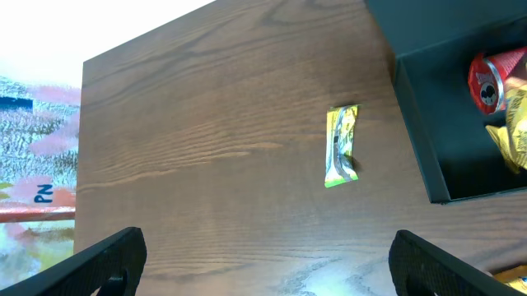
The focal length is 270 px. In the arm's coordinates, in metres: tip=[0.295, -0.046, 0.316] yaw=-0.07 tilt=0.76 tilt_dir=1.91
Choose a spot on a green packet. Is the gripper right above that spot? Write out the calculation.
Green packet: pixel (341, 173)
Where the gripper would land: (343, 218)
Error right in the image ~ 0.004 m
Error up in the image ~ 0.061 m
Image right, in the arm's axes = (cos(yaw), sin(yaw)) = (cos(-0.07), sin(-0.07)) = (0.998, -0.070)
Image up, in the arm's axes = (-sin(yaw), cos(yaw)) = (0.070, 0.998)
Move = error right * image right + error up * image up = 0.004 * (0.998, -0.070) + 0.061 * (0.070, 0.998) = (0.008, 0.061) m
Goal = tip + move = (0.295, -0.046) + (0.008, 0.061) = (0.303, 0.015) m
Distance to move = sqrt(0.008**2 + 0.061**2) = 0.062 m
Lined up (within 0.02 m)? 0.062 >= 0.02, so no
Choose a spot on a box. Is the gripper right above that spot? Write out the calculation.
Box: pixel (438, 32)
Where the gripper would land: (343, 218)
Error right in the image ~ 0.133 m
Error up in the image ~ 0.223 m
Image right, in the arm's axes = (cos(yaw), sin(yaw)) = (cos(-0.07), sin(-0.07)) = (0.998, -0.070)
Image up, in the arm's axes = (-sin(yaw), cos(yaw)) = (0.070, 0.998)
Move = error right * image right + error up * image up = 0.133 * (0.998, -0.070) + 0.223 * (0.070, 0.998) = (0.148, 0.213) m
Goal = tip + move = (0.295, -0.046) + (0.148, 0.213) = (0.443, 0.167) m
Distance to move = sqrt(0.148**2 + 0.213**2) = 0.259 m
Lined up (within 0.02 m)? 0.259 >= 0.02, so no
